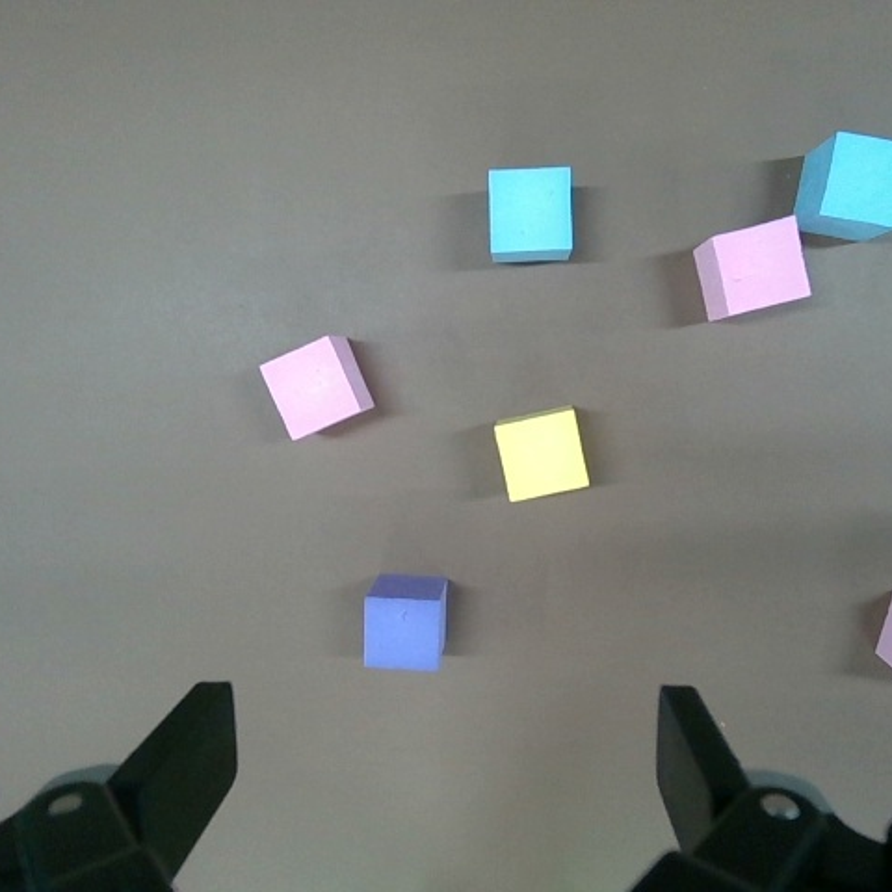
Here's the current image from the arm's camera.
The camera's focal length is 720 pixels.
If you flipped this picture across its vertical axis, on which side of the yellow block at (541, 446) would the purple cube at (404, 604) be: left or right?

right

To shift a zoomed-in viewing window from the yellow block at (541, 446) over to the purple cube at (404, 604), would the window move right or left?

left

